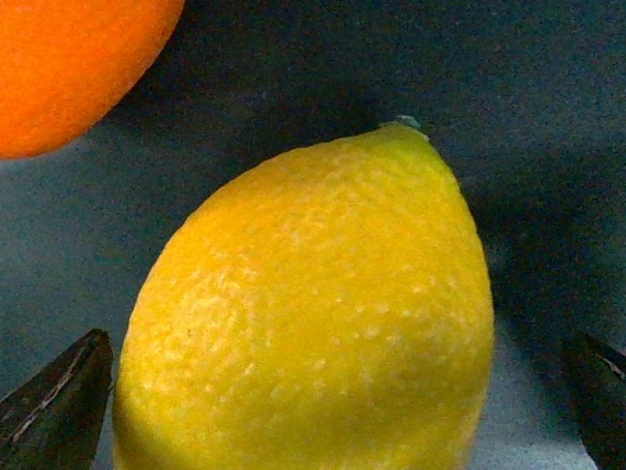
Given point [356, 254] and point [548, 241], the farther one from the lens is point [548, 241].
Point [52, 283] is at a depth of 15.1 centimetres.
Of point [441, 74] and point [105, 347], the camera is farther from point [441, 74].
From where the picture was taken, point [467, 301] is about 8.3 centimetres away.
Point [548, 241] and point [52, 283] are 12.8 centimetres apart.
